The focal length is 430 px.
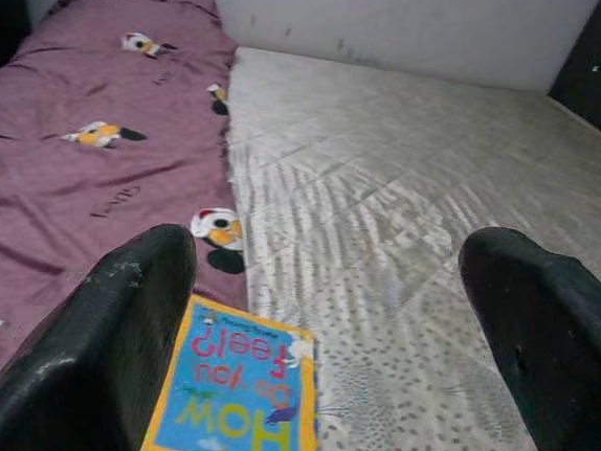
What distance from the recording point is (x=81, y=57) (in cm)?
98.7

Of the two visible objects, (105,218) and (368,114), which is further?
(368,114)

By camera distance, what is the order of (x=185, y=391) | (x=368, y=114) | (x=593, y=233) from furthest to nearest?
1. (x=368, y=114)
2. (x=593, y=233)
3. (x=185, y=391)

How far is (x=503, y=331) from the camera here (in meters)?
0.08

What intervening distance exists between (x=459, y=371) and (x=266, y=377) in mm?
242

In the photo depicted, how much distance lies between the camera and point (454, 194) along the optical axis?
878 mm

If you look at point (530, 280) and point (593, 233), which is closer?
point (530, 280)

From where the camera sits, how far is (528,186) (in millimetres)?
976

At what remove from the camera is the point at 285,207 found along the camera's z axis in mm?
730

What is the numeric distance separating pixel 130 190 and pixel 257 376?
36.3 cm

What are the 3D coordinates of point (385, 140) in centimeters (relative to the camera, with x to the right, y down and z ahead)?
(20.5, -20.4, 102.6)

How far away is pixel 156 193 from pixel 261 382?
0.35 meters

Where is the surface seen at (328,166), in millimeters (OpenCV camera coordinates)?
(56, -119, 868)

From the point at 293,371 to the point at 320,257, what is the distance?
0.21 meters

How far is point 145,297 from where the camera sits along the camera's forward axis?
0.240 feet

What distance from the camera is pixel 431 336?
1.834 feet

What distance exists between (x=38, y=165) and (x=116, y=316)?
0.71m

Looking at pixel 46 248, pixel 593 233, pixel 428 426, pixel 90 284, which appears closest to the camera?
pixel 90 284

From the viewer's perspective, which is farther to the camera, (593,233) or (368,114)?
(368,114)

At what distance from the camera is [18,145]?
2.282ft

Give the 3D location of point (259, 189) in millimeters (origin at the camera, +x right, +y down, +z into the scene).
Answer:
(-73, -63, 757)

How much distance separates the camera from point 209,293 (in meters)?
0.51

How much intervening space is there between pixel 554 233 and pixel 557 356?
0.89 m
